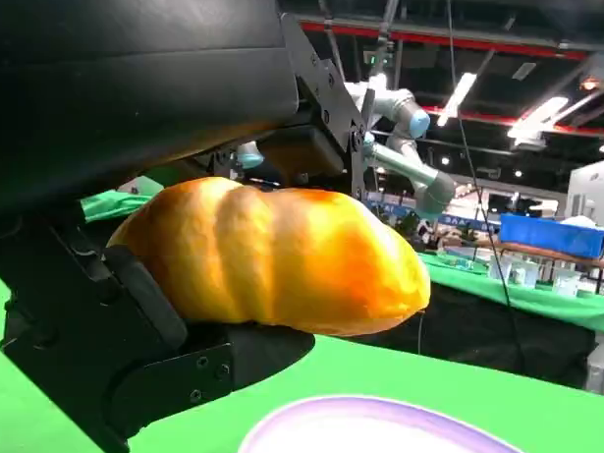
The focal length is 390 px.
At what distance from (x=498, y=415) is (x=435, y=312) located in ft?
1.845

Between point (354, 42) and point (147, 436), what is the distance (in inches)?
221.35

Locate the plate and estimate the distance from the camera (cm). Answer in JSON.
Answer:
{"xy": [379, 415], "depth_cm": 28.1}

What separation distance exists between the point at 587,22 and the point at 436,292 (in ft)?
13.500

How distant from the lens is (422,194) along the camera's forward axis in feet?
5.355

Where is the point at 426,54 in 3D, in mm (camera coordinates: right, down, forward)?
(1660, -2301, 5102)

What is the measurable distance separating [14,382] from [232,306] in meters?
0.271

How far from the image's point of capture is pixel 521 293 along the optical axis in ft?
2.847

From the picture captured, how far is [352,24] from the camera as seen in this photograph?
421.8 cm

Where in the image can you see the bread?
(270, 258)

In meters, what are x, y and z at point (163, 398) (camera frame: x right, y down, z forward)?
(-0.032, 0.039, 0.088)

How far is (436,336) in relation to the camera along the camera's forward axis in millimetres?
911

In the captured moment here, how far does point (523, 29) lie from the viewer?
391.5 centimetres

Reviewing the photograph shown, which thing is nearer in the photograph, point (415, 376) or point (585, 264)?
point (415, 376)

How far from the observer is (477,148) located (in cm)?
590.8

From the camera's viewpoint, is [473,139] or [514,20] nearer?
[514,20]

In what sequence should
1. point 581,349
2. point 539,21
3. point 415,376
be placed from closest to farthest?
point 415,376 < point 581,349 < point 539,21

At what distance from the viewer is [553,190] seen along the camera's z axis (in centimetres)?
558.7

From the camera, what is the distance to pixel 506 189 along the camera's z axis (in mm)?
5781
